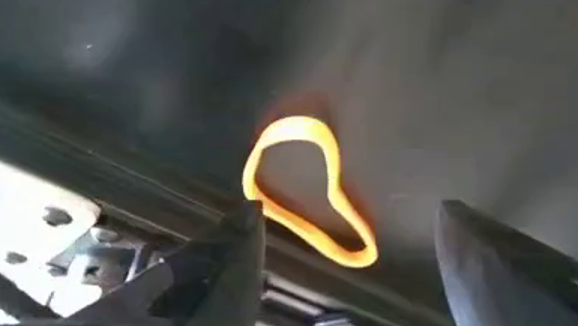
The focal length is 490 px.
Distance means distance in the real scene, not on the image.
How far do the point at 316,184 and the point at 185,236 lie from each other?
46mm

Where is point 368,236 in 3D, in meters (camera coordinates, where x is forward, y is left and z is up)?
(0.183, -0.030, -0.027)

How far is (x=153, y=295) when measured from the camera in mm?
66

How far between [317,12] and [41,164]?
9.9 cm

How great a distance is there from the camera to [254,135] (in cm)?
14.4

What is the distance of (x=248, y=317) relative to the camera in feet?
0.297

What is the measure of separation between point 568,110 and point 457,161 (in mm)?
33

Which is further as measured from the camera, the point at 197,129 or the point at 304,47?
the point at 197,129

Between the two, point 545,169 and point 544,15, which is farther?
point 545,169

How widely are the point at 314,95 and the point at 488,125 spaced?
1.82 inches

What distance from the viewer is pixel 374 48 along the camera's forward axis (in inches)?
4.29

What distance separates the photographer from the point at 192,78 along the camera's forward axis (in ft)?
0.417

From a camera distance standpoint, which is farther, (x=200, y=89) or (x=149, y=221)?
(x=149, y=221)

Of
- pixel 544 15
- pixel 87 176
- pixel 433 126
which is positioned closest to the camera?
pixel 544 15

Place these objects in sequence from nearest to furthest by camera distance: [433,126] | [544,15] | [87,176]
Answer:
[544,15]
[433,126]
[87,176]

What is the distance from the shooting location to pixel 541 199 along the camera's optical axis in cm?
14.9

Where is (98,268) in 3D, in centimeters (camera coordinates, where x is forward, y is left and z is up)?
(16.0, 6.1, -3.4)

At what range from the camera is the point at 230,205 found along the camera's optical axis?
17.0 cm

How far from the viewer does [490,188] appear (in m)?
0.148

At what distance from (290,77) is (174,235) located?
2.79 inches

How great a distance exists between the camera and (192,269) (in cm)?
7.3

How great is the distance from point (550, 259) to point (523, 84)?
0.169 ft

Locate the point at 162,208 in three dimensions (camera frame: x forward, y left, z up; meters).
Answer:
(0.162, 0.041, -0.015)
